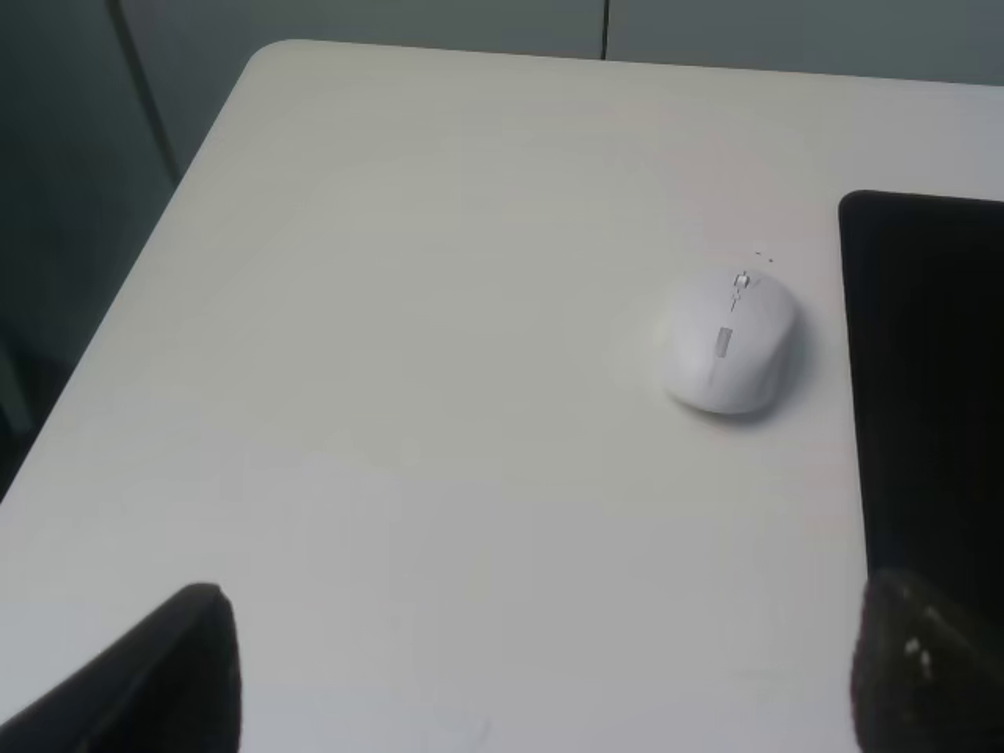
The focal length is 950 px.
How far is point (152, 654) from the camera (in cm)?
9.1
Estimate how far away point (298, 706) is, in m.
0.378
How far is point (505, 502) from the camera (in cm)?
43.8
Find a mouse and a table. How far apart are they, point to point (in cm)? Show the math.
Mouse: at (730, 344), depth ≈ 46.5 cm
Table: at (394, 394), depth ≈ 47.8 cm
Gap across the image ≈ 16.7 cm
Depth gap = 47.8 - 46.5 = 1.3 cm
Straight-line distance = sqrt(gap across the image^2 + depth gap^2) = sqrt(16.7^2 + 1.3^2) = 16.8 cm
